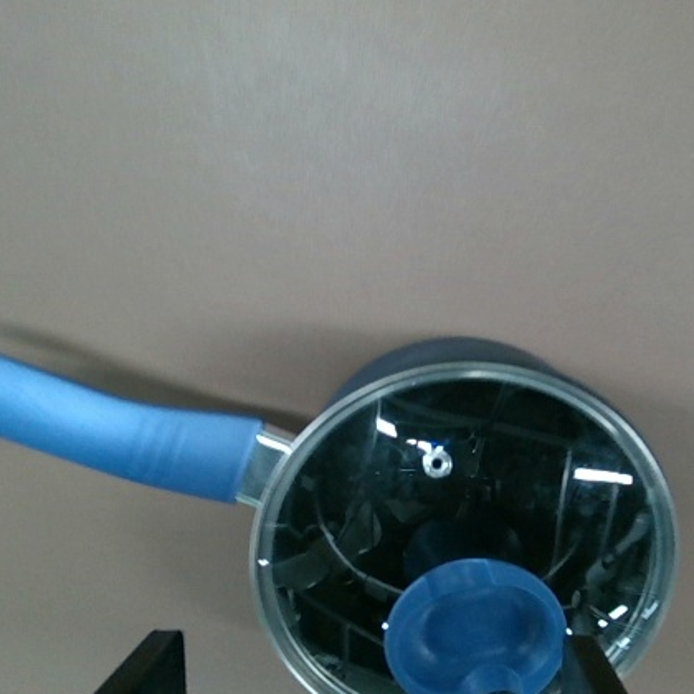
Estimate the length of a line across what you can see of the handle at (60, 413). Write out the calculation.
True size ≈ 2.8 cm
Endpoints: (49, 453), (69, 382)
Apparent size = √((69 − 49)² + (453 − 382)²) = 74 px
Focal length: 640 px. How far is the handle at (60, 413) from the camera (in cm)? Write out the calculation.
Distance = focal length × true size / apparent size = 640 × 2.8 / 74 = 24.2 cm
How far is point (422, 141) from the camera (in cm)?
29.5
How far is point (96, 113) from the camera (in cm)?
28.8
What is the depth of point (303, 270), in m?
0.310
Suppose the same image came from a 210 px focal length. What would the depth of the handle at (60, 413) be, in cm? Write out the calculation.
Distance = focal length × true size / apparent size = 210 × 2.8 / 74 = 7.9 cm
